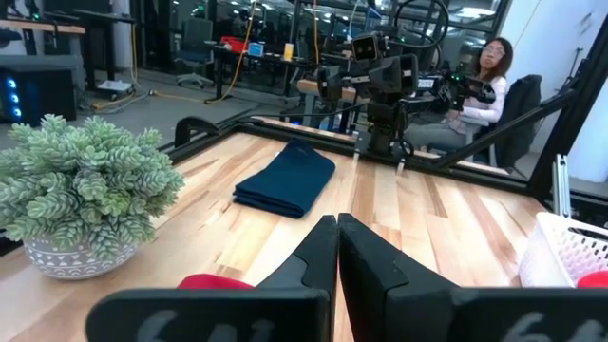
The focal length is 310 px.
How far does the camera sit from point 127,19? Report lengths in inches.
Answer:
145.2 inches.
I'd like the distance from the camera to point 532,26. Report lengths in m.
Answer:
3.347 metres.
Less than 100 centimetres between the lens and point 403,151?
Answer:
Yes.
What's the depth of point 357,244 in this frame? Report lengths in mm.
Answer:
80 millimetres.
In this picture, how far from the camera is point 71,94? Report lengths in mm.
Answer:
2806 millimetres.
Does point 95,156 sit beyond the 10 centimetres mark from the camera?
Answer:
Yes.
